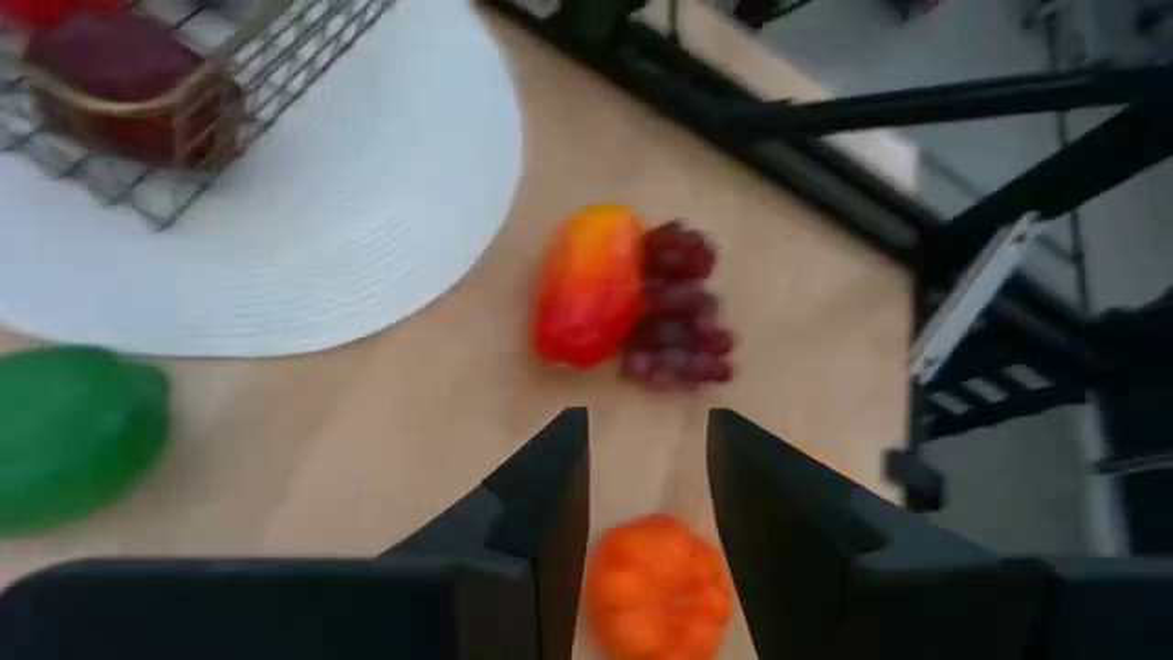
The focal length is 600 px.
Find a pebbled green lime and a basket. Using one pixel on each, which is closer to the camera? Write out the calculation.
Pebbled green lime: at (83, 396), depth: about 21.6 cm
Basket: at (143, 182), depth: about 30.9 cm
Depths: 21.6 < 30.9
Answer: pebbled green lime
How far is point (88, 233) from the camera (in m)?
0.290
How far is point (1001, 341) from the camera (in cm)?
57.3
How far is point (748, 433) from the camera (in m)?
0.092
